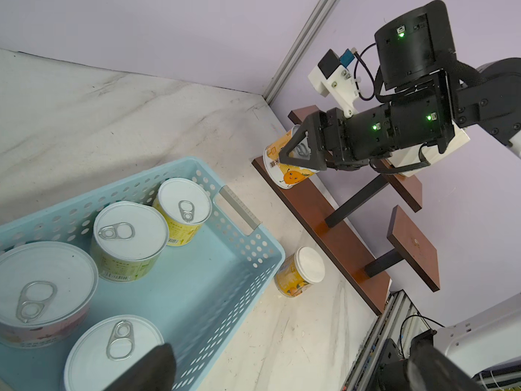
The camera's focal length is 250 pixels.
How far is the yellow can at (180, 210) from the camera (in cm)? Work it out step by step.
Real size ≈ 7.2 cm
Edge pixels: (164, 216), (210, 199)
Size in the image = √((210 - 164)² + (216 - 199)²) = 49 px
Depth = focal length × real size / size in the image = 250 × 7.2 / 49 = 36.7 cm
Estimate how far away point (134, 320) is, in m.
0.250
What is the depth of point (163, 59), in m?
0.533
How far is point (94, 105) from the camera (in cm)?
41.8
